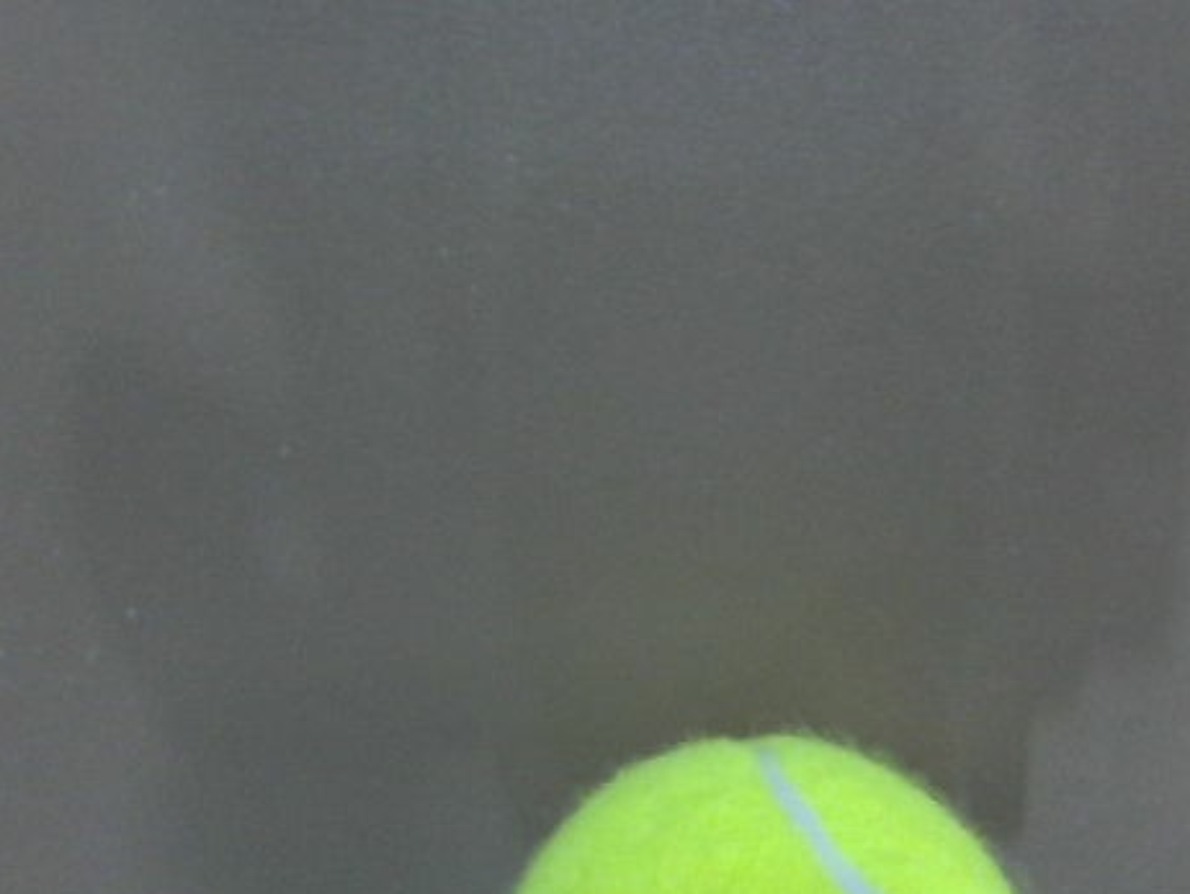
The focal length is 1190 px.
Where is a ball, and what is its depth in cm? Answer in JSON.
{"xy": [784, 861], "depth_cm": 12.7}
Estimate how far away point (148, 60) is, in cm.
15.7
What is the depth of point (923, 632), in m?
0.173
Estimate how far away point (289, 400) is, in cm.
16.5
